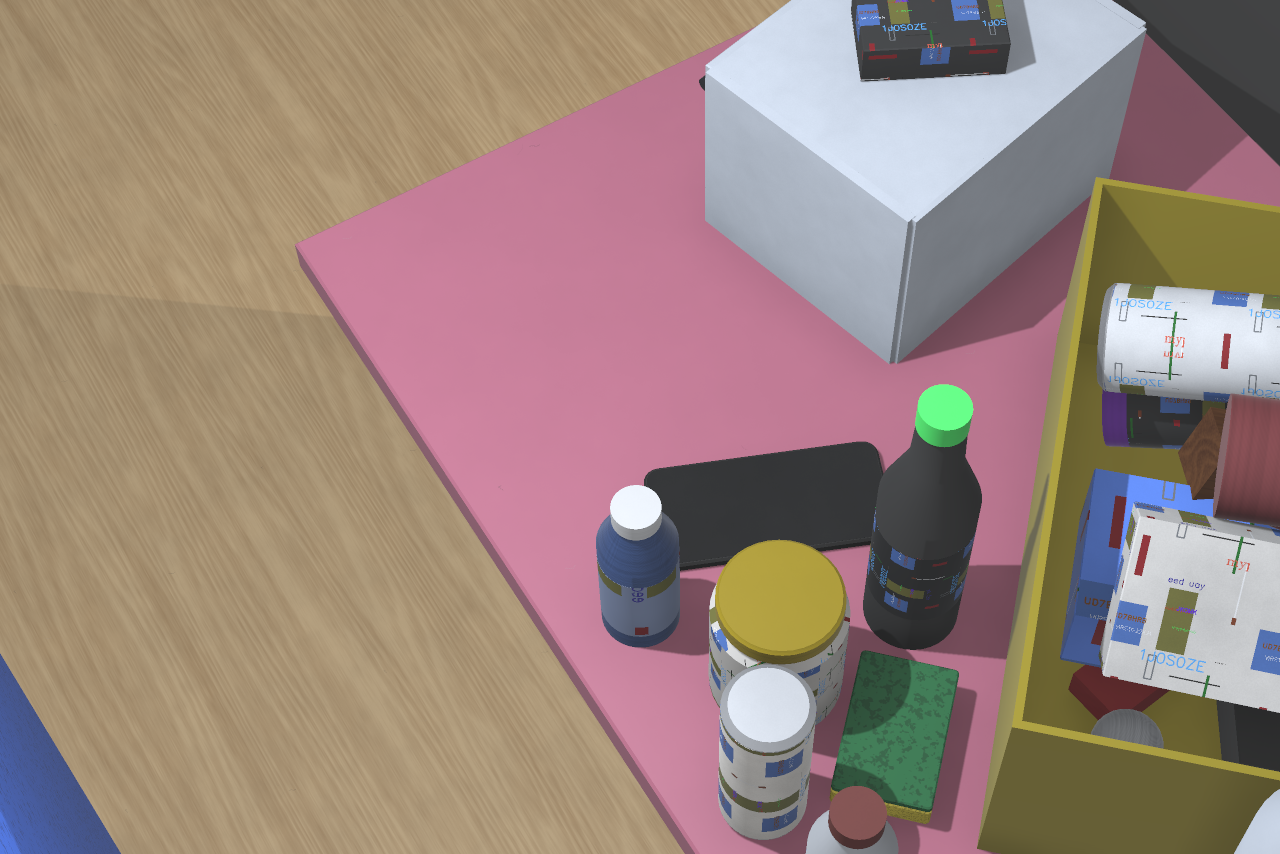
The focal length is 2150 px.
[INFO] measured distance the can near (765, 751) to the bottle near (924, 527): 16 cm
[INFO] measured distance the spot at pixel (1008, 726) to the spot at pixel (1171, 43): 76 cm
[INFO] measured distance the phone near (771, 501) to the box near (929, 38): 31 cm
